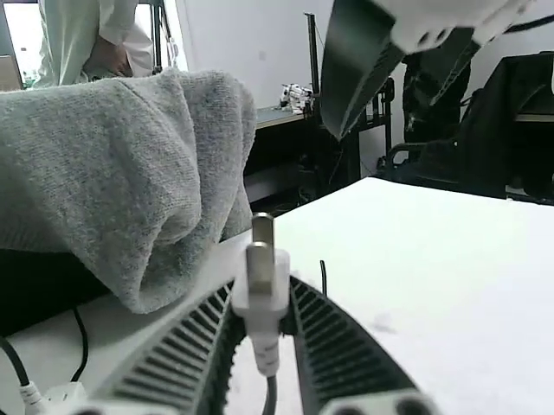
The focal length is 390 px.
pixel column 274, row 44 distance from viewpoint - 264 cm
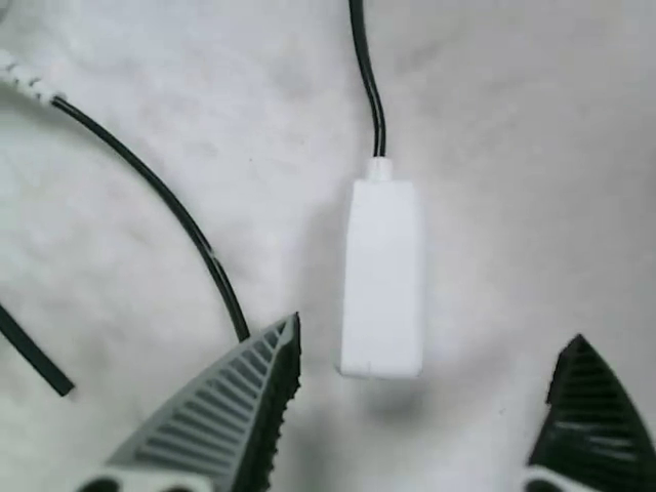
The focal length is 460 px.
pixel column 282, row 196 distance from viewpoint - 14 cm
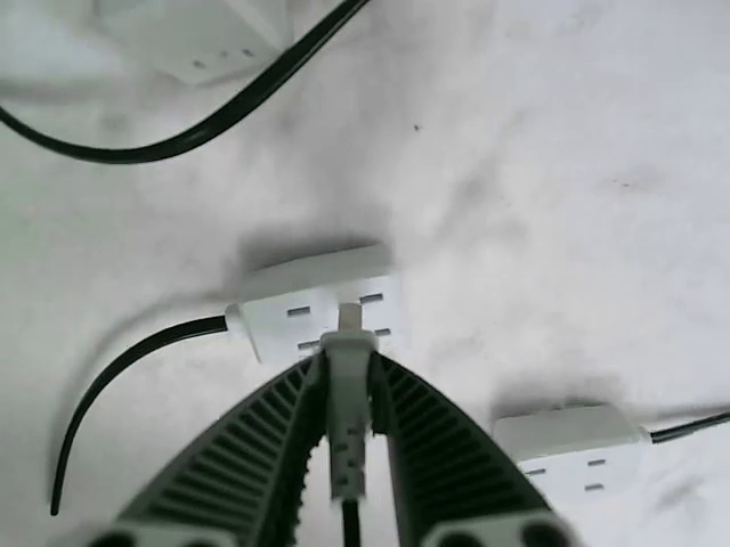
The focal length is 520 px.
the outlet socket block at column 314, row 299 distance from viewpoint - 16 cm
